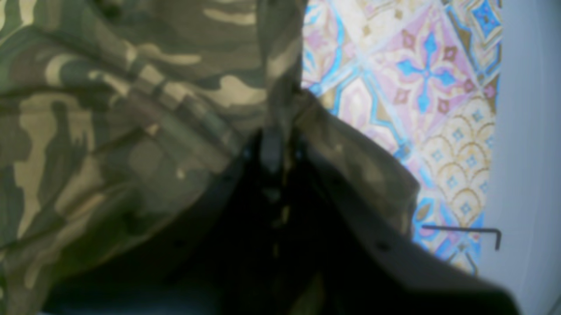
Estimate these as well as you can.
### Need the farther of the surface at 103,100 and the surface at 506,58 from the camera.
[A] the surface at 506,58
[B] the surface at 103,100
[A] the surface at 506,58

